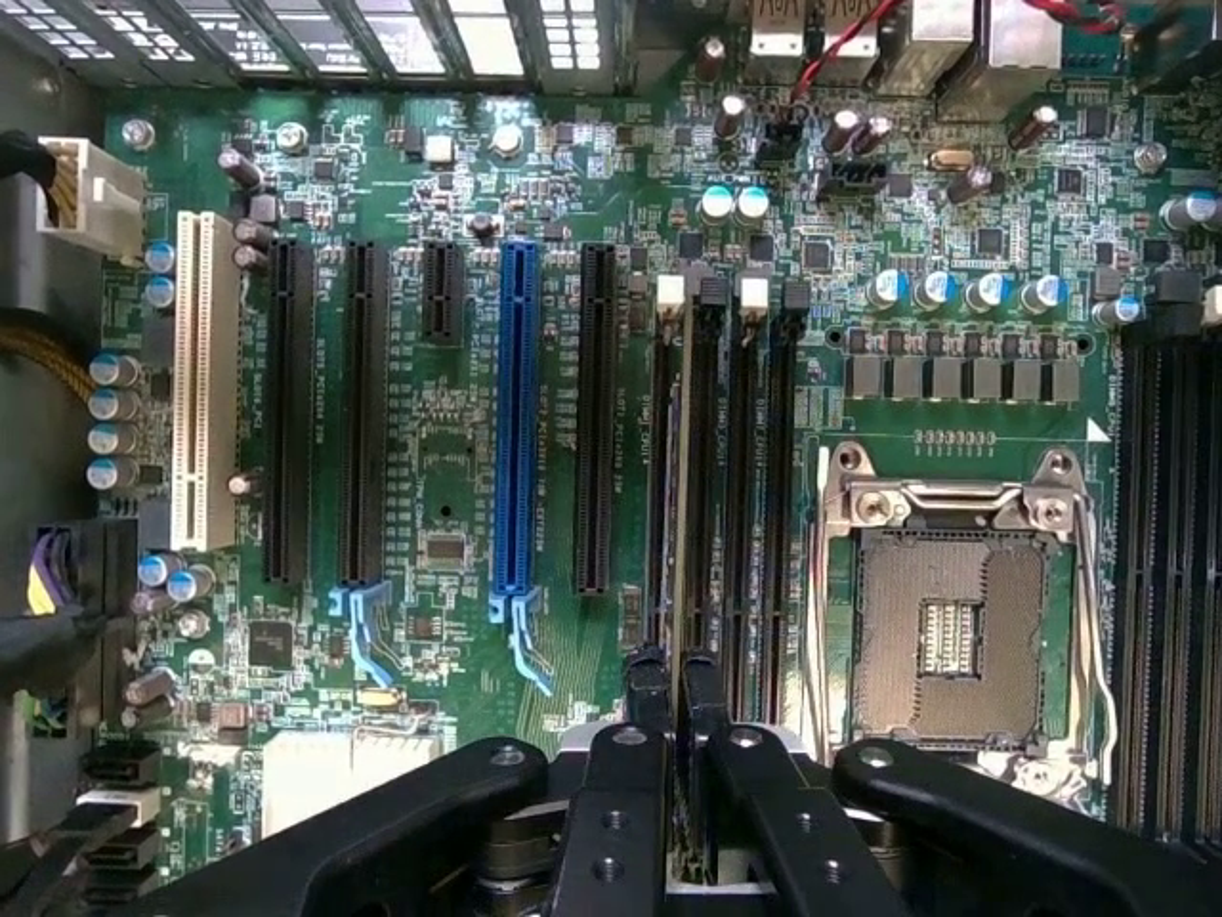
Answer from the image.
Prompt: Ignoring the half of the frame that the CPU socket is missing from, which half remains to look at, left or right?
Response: Right.

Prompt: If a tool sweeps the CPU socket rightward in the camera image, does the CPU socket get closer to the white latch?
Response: No.

